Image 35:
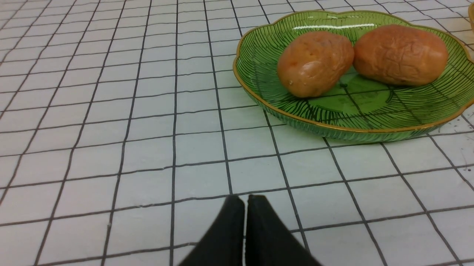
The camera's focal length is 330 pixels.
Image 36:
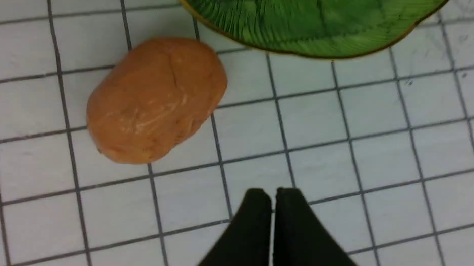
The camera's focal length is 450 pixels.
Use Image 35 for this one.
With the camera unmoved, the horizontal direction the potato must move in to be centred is left.
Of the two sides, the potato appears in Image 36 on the left.
